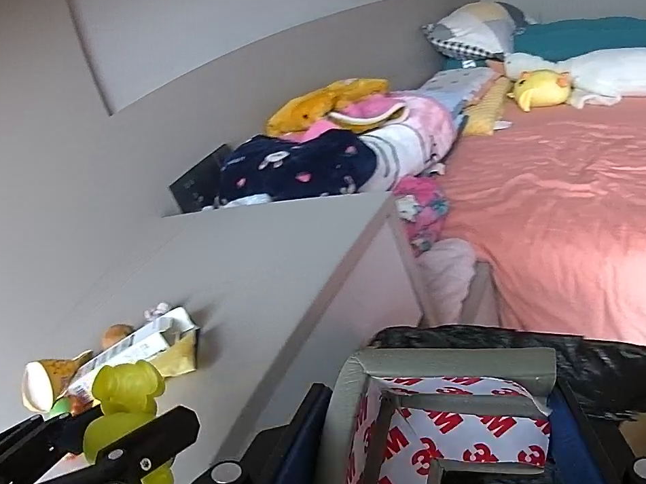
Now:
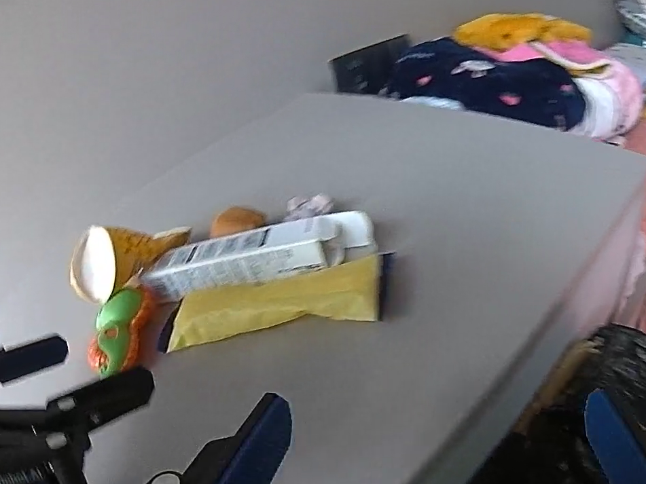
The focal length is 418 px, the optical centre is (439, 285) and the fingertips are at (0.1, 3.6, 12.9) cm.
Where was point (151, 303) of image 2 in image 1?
[78, 404]
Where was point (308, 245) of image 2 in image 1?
[155, 337]
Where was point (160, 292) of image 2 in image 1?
[82, 395]
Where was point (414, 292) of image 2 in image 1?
[222, 346]
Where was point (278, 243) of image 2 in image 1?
[139, 341]
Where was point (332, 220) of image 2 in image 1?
[168, 316]
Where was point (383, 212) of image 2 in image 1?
[202, 302]
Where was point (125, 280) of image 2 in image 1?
[59, 393]
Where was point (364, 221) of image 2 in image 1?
[185, 313]
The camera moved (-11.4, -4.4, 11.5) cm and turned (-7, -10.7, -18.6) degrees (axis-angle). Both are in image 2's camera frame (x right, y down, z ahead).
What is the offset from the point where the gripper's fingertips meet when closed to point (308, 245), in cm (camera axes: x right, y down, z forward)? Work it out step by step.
In image 1: (155, 337)
Lens distortion: too large to triangulate
Depth by eye ~ 23.9 cm
Right of the camera ~ -7.8 cm
Down from the camera ~ -2.4 cm
From the fingertips = (right, down, depth) - fingertips = (-7.8, -2.4, 23.9) - (0.1, 3.6, 12.9) = (-7.9, -6.0, 11.0) cm
Would closing now pinch that exact spot? no
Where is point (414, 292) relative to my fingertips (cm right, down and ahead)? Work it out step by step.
In image 1: (222, 346)
Lens distortion: too large to triangulate
Depth by eye ~ 23.5 cm
Right of the camera = (x - centre x) * depth / focal length = (414 - 439) * 23.5 / 418 = -1.4 cm
Down from the camera = (y - centre y) * depth / focal length = (292 - 285) * 23.5 / 418 = 0.4 cm
From the fingertips = (right, down, depth) - fingertips = (-1.4, 0.4, 23.5) - (0.1, 3.6, 12.9) = (-1.5, -3.2, 10.6) cm
Would closing now pinch that exact spot? no
